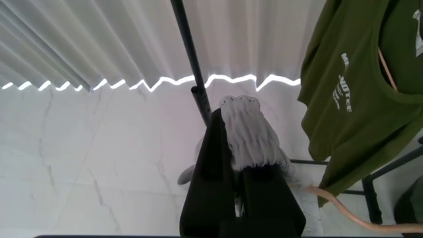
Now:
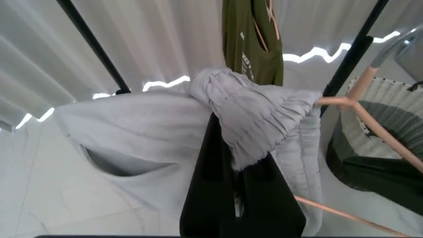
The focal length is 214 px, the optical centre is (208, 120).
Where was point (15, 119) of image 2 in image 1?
[94, 82]
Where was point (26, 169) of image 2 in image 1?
[93, 129]
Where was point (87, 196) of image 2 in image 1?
[135, 168]
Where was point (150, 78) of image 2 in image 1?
[216, 70]
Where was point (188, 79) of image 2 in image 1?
[255, 79]
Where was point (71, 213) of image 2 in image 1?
[119, 179]
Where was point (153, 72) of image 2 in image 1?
[221, 65]
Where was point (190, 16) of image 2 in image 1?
[276, 16]
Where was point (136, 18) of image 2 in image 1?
[220, 10]
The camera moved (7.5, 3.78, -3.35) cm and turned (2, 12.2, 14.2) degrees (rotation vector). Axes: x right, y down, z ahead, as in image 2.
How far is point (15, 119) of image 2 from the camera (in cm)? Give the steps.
Same point in image 1: (94, 82)
Lens distortion: small
Without the rotation = (94, 82) rotated by (-2, -12.2, -14.2) degrees = (22, 124)
Disparity in x = 22 - 15 = 7 px, too small to triangulate
Estimated depth ≈ 148.1 cm
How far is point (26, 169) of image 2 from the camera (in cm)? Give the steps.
Same point in image 1: (93, 129)
Lens distortion: small
Without the rotation = (93, 129) rotated by (-2, -12.2, -14.2) degrees = (33, 177)
Disparity in y = 177 - 169 = 8 px, too small to triangulate
Estimated depth ≈ 135.9 cm
